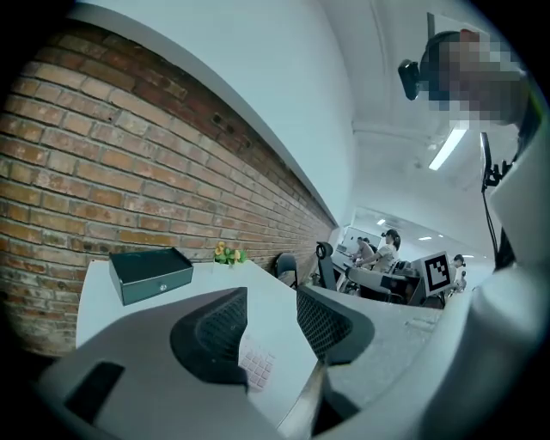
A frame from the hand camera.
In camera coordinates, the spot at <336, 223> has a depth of 2.65 m.
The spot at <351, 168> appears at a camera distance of 2.13 m.
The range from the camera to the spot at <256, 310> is 0.41 m.
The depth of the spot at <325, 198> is 1.36 m.
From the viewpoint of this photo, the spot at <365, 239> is 3.66 m away.
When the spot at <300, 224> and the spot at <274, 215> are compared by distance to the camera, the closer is the spot at <274, 215>.
